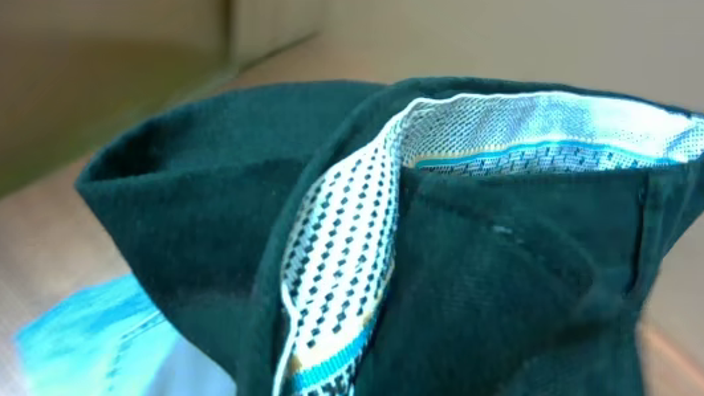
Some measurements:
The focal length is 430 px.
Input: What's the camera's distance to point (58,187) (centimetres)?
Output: 35.3
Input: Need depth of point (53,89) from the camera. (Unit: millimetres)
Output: 332
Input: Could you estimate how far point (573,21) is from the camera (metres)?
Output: 0.298
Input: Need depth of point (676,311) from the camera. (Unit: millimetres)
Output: 383
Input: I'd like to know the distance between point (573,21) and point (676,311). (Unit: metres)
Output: 0.267
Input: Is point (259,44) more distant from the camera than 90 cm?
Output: no
